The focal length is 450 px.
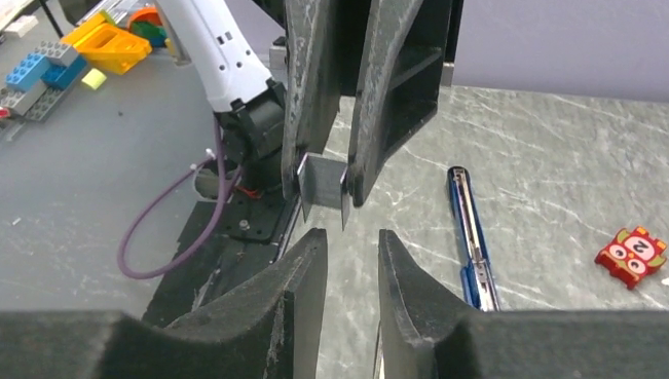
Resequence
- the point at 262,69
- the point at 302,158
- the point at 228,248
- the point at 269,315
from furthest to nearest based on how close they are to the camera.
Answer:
the point at 228,248 > the point at 262,69 > the point at 302,158 > the point at 269,315

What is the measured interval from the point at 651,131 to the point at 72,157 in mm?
850

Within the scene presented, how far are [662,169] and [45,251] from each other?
80.3cm

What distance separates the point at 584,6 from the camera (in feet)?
2.02

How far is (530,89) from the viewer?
2.434ft

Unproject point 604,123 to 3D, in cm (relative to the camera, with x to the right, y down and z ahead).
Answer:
(40.4, -9.8, 63.3)

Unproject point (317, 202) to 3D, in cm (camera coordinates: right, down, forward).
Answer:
(-0.5, 0.4, 13.0)

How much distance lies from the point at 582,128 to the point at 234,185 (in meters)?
0.50

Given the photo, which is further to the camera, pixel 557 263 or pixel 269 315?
pixel 557 263

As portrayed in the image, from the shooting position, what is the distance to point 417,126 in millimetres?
166

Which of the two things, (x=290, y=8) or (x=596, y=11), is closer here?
(x=290, y=8)

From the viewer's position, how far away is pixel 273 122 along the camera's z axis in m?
0.50

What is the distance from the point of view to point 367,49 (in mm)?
129

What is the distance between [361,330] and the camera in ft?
1.53

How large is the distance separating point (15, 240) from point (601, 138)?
0.80 meters

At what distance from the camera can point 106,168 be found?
658mm

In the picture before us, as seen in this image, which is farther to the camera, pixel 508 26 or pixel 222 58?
pixel 508 26

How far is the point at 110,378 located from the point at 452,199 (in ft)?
1.77

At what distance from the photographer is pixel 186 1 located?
0.44 metres

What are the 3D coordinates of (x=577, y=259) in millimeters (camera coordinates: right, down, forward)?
(280, 81, 495)

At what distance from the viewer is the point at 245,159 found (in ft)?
1.71

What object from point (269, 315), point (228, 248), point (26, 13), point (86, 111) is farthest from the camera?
point (26, 13)

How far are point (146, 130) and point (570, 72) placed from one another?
0.68 m
